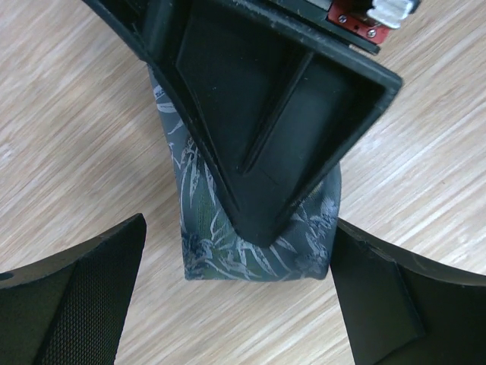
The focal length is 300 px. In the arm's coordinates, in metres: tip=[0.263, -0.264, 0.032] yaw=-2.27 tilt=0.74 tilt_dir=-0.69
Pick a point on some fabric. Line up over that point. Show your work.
Fabric: at (215, 254)
Going straight down, the gripper lands at: (236, 220)
Error right in the image: about -0.009 m
Error up in the image: about -0.008 m
Image right, in the arm's axes = (cos(yaw), sin(yaw)) = (cos(-2.27), sin(-2.27)) = (-0.644, -0.765)
Image up, in the arm's axes = (-sin(yaw), cos(yaw)) = (0.765, -0.644)
Move = error right * image right + error up * image up = -0.009 * (-0.644, -0.765) + (-0.008) * (0.765, -0.644) = (0.000, 0.012) m
New position = tip + move = (0.263, -0.264) + (0.000, 0.012) = (0.263, -0.252) m
Length of the move = sqrt(0.000^2 + 0.012^2) = 0.012 m
Lined up already (within 0.02 m)? 0.012 < 0.02, so yes
